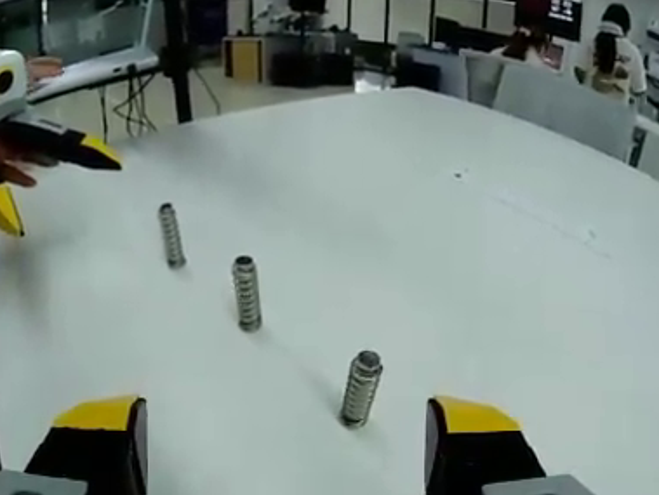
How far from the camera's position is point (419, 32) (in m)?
4.806

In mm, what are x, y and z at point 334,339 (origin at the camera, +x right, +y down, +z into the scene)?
(5, 63, 249)

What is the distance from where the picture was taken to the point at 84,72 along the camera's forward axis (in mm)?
488

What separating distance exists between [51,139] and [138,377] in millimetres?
220

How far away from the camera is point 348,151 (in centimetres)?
56.7

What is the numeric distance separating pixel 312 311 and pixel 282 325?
26 millimetres

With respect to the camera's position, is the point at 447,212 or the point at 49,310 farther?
the point at 447,212

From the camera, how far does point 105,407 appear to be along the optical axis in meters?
0.081

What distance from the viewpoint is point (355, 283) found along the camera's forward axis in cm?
30.0

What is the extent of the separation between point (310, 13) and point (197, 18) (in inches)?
75.08

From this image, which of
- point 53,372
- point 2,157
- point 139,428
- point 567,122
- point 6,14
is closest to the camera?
point 139,428

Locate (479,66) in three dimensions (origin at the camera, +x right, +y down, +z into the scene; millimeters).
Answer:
(743, -847, 1515)

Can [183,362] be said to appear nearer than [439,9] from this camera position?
Yes

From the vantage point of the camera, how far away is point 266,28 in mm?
5107

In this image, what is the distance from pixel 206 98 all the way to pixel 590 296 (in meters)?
4.571

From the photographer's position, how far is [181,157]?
52.9 cm

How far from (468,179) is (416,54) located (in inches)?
184.16

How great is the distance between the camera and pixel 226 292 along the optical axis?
28.2cm

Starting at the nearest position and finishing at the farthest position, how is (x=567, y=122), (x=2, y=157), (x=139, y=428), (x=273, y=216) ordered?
(x=139, y=428) → (x=2, y=157) → (x=273, y=216) → (x=567, y=122)

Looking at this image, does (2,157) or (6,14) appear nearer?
(2,157)

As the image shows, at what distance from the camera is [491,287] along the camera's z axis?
30.6cm

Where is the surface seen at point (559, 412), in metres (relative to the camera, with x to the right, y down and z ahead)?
(0.160, 0.109, 0.197)

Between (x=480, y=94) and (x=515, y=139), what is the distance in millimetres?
1000
